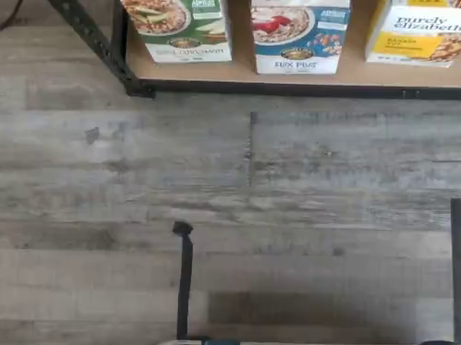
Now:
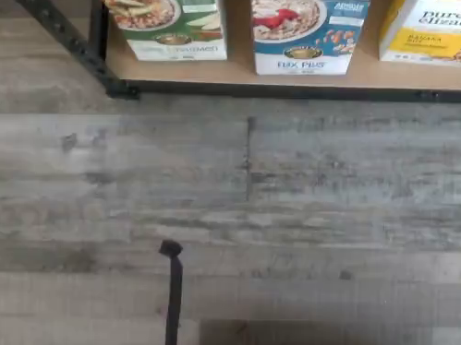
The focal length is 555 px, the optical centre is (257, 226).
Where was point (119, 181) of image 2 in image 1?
[137, 169]
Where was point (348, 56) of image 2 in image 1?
[336, 57]
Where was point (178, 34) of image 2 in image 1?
[189, 38]
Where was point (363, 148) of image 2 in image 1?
[353, 139]
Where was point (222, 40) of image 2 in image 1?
[226, 43]
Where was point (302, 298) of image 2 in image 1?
[299, 272]
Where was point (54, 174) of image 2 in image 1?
[79, 163]
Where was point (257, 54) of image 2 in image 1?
[257, 56]
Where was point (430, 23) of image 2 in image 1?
[405, 27]
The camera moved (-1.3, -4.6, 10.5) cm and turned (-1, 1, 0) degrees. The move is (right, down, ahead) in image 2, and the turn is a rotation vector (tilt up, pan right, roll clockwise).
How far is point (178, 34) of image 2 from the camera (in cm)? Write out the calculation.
In image 1: (189, 38)
Lens distortion: small
Corrected for the turn = (189, 38) rotated by (1, -1, 0) degrees = (179, 27)
Disparity in y = 27 - 34 = -7 px, too small to triangulate
Depth ≈ 69.1 cm
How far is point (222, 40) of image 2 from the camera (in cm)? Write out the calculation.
In image 1: (226, 43)
Lens distortion: small
Corrected for the turn = (226, 43) rotated by (1, -1, 0) degrees = (216, 32)
Disparity in y = 32 - 40 = -8 px, too small to triangulate
Depth ≈ 71.4 cm
